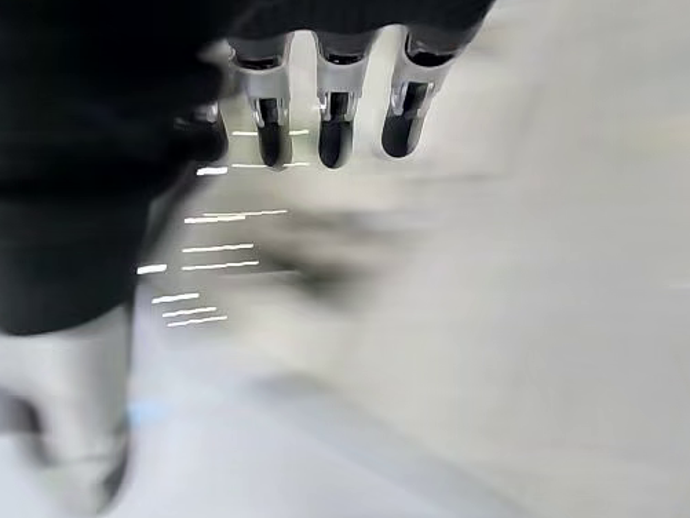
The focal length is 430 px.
Camera distance of the point at x=80, y=270 in centimeters? Digits only. 6.2
Camera distance of the point at x=19, y=86 in centimeters? Digits only. 4.2
Camera distance of the point at x=86, y=301 in centimeters? Digits only. 6.6
Camera distance of the point at x=415, y=105 in centimeters? Digits only. 15.7
Camera distance of the point at x=94, y=474 in centimeters? Digits only. 12.8
Camera distance of the point at x=463, y=36 in centimeters? Digits only. 9.0
Give me the depth of the point at x=92, y=236. (Unit: centimeters) Digits only. 5.9
